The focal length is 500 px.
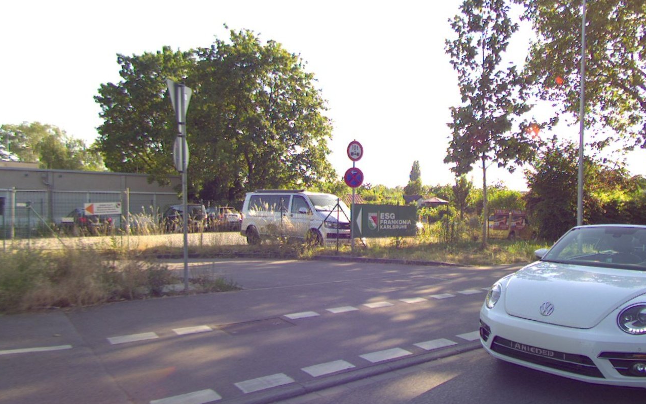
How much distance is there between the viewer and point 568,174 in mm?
22947

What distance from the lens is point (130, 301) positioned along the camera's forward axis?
7.27 meters

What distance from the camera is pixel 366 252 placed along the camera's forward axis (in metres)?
14.2

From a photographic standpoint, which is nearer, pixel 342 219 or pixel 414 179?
pixel 342 219

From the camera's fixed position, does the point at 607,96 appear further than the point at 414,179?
No

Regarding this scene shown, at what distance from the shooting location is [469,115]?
50.1ft

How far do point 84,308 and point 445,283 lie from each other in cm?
597

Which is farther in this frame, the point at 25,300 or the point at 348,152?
the point at 348,152

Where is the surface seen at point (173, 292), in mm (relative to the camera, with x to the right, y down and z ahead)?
(-2309, 1356, 8021)

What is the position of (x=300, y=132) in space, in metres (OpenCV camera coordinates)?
(-1.68, -5.25, 40.00)

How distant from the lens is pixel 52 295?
22.4 feet

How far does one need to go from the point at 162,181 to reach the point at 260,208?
78.0 feet

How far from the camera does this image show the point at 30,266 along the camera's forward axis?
25.6 ft

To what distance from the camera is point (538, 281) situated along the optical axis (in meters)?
4.59

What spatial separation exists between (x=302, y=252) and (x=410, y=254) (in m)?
3.13

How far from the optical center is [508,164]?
15215 millimetres

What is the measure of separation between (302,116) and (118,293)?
114 ft

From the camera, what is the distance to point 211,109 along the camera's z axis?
39.3 meters

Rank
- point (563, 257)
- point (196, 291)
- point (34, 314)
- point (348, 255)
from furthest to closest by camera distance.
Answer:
point (348, 255) > point (196, 291) > point (34, 314) > point (563, 257)

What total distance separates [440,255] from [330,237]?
3.68 meters

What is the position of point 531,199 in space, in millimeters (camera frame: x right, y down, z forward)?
(10625, -117, 24904)

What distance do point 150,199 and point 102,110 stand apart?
18812 mm

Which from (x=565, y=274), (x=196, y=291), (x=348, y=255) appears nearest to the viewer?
(x=565, y=274)
